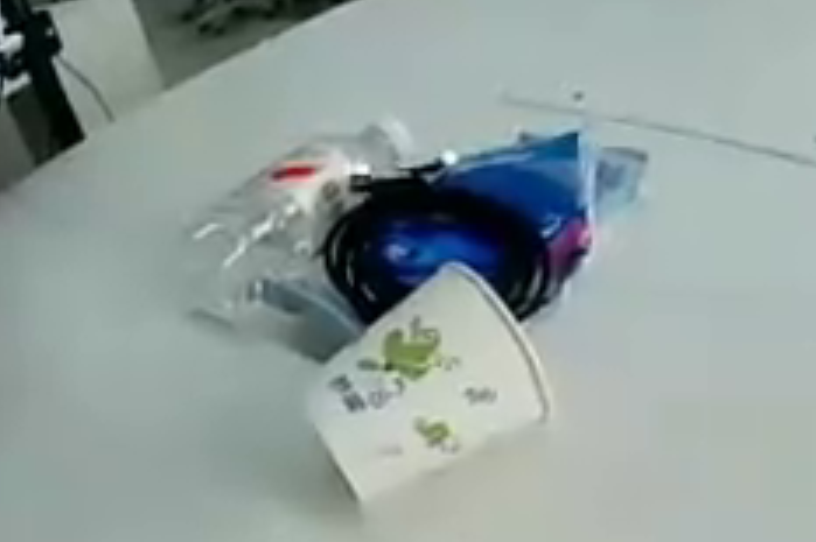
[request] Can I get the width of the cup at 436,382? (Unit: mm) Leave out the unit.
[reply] 81
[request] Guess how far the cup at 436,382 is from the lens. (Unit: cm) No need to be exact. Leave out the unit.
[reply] 26
